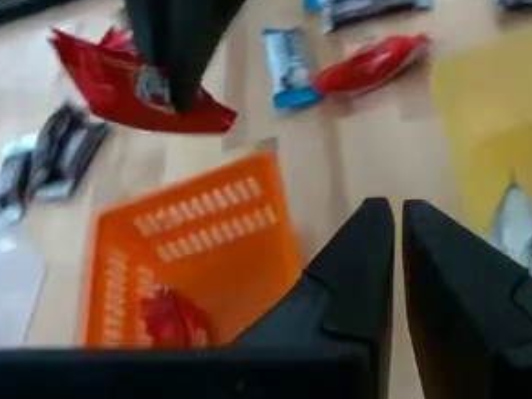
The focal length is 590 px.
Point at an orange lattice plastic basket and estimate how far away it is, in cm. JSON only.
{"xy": [198, 237], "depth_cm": 35.5}
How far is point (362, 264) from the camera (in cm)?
7.7
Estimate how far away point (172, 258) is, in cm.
36.1
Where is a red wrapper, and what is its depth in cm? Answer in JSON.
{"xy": [121, 85], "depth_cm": 22.1}
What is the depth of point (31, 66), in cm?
57.7
